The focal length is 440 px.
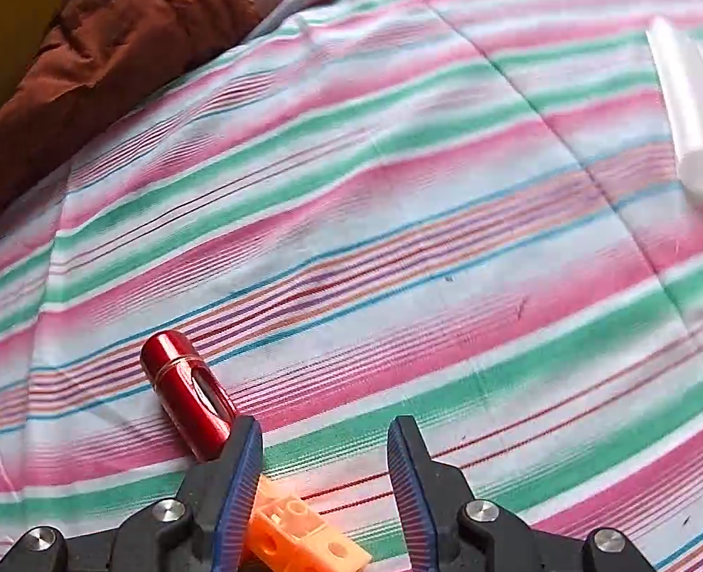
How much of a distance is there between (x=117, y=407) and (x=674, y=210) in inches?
11.95

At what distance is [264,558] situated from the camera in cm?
13.0

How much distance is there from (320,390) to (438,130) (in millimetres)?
155

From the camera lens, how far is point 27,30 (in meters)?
0.551

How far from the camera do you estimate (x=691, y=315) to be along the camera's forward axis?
5.98 inches

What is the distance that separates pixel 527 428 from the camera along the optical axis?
0.150 metres

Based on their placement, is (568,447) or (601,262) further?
(601,262)

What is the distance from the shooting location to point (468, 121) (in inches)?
9.18

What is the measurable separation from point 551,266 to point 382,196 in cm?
9.0

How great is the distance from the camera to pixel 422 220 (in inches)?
8.16

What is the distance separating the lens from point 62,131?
0.979 ft

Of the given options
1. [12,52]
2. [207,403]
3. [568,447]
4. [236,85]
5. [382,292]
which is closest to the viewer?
[568,447]

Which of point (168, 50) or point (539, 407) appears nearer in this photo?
point (539, 407)

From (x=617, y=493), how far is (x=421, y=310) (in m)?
0.112

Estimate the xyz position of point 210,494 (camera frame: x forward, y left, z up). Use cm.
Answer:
(8.1, 2.9, -4.4)

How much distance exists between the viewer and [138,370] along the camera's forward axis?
0.200m

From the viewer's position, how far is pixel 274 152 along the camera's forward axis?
254mm

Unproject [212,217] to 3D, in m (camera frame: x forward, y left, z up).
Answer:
(0.240, 0.079, 0.040)

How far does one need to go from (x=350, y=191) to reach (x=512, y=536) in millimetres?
183

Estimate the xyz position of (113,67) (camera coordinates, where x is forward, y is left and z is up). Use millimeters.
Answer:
(296, 196, 188)

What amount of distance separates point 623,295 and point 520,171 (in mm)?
83

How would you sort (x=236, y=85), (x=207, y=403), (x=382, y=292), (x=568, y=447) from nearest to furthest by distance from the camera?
(x=568, y=447), (x=207, y=403), (x=382, y=292), (x=236, y=85)
